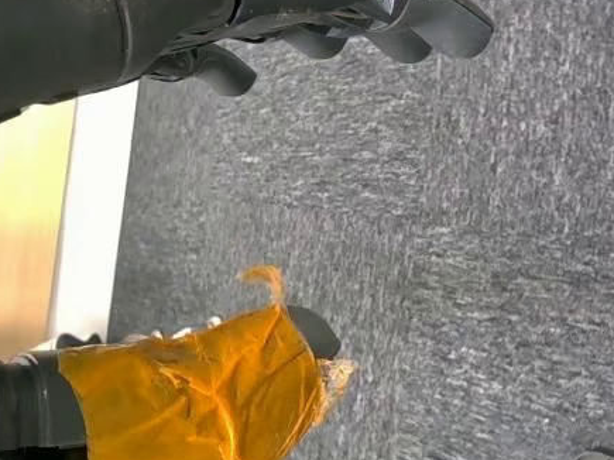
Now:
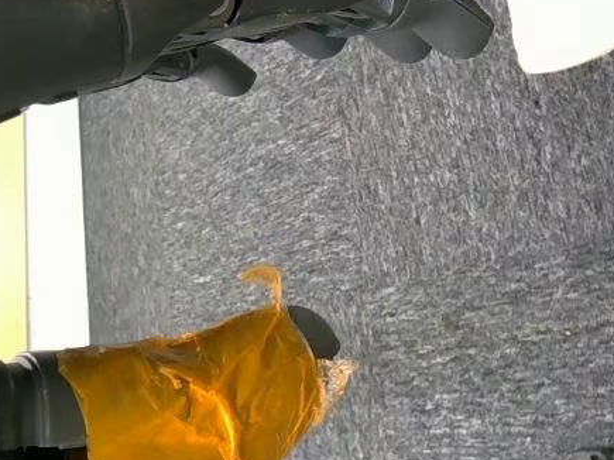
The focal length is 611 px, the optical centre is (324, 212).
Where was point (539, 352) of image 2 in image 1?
[586, 341]
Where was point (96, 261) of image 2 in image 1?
[145, 109]
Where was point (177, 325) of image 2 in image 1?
[214, 197]
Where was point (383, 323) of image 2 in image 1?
[426, 261]
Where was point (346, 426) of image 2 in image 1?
[362, 347]
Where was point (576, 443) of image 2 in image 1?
[595, 441]
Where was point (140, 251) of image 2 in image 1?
[191, 112]
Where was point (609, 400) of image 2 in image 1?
out of view
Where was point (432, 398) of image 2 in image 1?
[458, 349]
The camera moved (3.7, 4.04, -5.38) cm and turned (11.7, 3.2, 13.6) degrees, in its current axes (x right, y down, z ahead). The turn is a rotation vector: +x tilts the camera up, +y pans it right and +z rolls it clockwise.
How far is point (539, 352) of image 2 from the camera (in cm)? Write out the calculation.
Same point in image 1: (586, 341)
Lens distortion: small
With the camera's turn undone = (586, 341) rotated by (-11.7, -3.2, -13.6) degrees = (598, 407)
Disparity in x = 598 − 539 = 59 px
Pixels from centre = 598 − 324 = 274 px
Depth = (focal length × move right − pixels from centre × move ahead) / disparity = (611 × 3.7 − 274 × (-5.38)) / 59 = (2260.7 − (-1474.12)) / 59 = 3734.82 / 59 = 63.3 cm
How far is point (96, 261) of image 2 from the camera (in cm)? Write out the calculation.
Same point in image 1: (145, 109)
Lens distortion: small
With the camera's turn undone = (145, 109) rotated by (-11.7, -3.2, -13.6) degrees = (104, 282)
Disparity in y = 282 − 261 = 21 px
Pixels from centre = 282 − 212 = 70 px
Depth = (focal length × move down − pixels from centre × move ahead) / disparity = (611 × 4.04 − 70 × (-5.38)) / 21 = (2468.44 − (-376.6)) / 21 = 2845.04 / 21 = 135.5 cm
